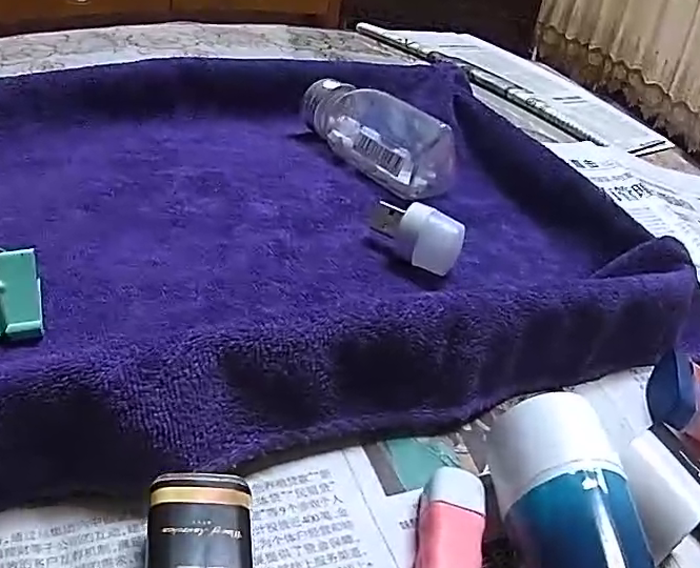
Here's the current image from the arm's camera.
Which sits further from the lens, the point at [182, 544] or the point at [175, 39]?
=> the point at [175, 39]
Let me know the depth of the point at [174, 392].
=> 13.8cm
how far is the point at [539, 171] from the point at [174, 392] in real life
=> 24.4cm
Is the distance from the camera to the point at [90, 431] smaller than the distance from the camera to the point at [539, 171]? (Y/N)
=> Y
